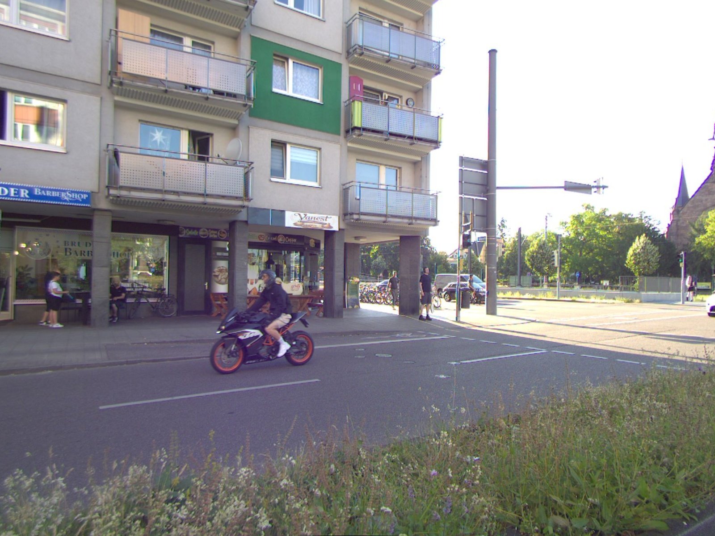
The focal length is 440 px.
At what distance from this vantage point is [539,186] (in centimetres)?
2167

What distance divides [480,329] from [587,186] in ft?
47.8

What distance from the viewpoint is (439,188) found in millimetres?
16746

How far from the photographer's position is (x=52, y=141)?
11.5 metres

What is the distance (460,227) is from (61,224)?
13387 mm

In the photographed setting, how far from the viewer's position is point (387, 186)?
1767 cm

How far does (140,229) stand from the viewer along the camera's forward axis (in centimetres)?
1480

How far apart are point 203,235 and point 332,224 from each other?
187 inches

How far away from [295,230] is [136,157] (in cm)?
729

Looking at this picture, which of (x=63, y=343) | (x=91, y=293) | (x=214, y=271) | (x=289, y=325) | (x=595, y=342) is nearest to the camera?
(x=289, y=325)

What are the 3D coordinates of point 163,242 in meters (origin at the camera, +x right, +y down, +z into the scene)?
(-6.72, -0.86, 15.18)

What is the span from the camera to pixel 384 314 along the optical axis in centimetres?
1632

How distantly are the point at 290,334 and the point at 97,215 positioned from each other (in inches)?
297

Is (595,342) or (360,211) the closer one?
(595,342)

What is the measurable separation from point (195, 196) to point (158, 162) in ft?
4.10

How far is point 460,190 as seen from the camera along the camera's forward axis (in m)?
19.8

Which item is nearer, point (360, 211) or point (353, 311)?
point (360, 211)

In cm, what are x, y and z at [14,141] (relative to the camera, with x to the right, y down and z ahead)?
(-848, -301, 1084)

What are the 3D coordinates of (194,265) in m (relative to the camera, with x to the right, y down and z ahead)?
(-5.89, -0.06, 15.78)

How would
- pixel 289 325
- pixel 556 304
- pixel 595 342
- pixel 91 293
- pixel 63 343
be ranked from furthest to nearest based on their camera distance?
pixel 556 304 > pixel 91 293 > pixel 595 342 > pixel 63 343 > pixel 289 325

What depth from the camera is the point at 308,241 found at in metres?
19.3

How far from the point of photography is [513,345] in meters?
9.91

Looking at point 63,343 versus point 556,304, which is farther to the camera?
point 556,304
